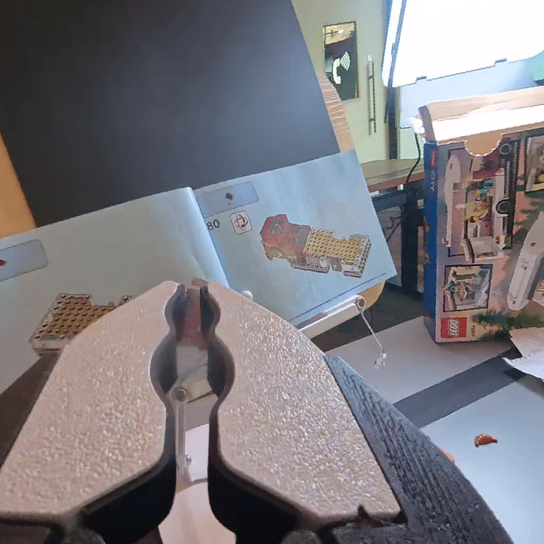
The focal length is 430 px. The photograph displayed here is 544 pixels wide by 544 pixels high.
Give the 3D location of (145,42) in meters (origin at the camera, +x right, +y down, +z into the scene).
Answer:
(-0.098, -0.168, 0.321)

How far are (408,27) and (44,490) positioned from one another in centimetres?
69.3

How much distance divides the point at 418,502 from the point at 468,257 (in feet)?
1.872

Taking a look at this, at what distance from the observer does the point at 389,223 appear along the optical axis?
11.485 ft

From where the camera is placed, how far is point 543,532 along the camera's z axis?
0.344 meters

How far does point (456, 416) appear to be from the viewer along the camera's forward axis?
48.1 centimetres

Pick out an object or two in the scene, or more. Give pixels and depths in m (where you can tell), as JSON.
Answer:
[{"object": "small dark red brick", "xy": [193, 311]}, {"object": "open instruction booklet", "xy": [126, 242], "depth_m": 0.267}]

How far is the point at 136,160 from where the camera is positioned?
0.985ft

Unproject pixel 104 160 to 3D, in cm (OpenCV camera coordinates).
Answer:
(-11.8, -7.6, 28.6)

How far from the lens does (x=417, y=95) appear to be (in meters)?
0.716

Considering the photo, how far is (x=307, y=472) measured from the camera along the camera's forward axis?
0.069m

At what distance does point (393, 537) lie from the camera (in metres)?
0.062

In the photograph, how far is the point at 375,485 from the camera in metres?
0.069

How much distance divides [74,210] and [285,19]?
0.268 meters
